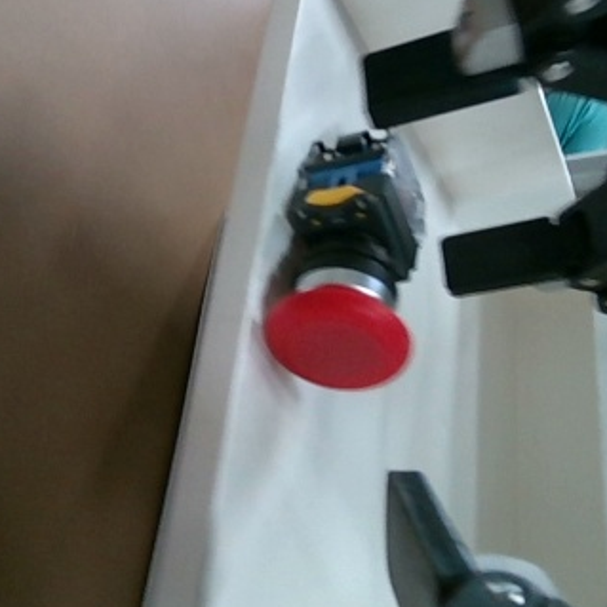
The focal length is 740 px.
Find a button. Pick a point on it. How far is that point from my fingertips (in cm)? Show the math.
Where the fingertips would meet: at (176, 492), depth ≈ 16.4 cm
Button: at (335, 341), depth ≈ 20.1 cm
Forward = object depth - fingertip depth = 20.1 - 16.4 = 3.7 cm
Right of the fingertips ≈ 4.1 cm
Down from the fingertips ≈ -2.7 cm
Total distance = √(forward² + right² + down²) = √(3.7² + 4.1² + (-2.7)²) = 6.1 cm
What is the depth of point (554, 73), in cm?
19.0
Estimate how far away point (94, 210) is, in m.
0.369
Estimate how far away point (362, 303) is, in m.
0.196
